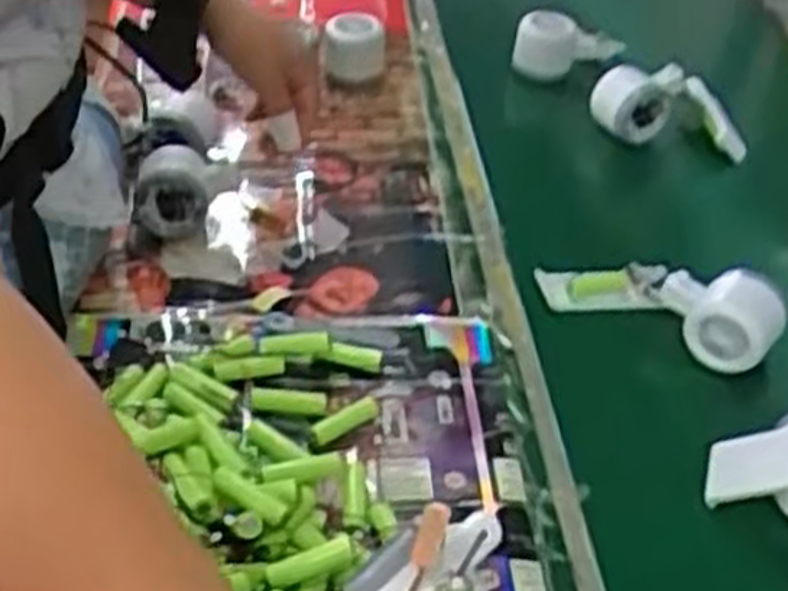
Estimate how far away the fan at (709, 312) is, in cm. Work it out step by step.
Endpoints: (544, 301), (787, 314)
Real size ≈ 18.1 cm
Size in the image = √((787 - 544)² + (314 - 301)²) = 243 px
Focal length ≈ 1140 px
Depth = focal length · real size / size in the image = 1140 · 18.1 / 243 = 84.9 cm
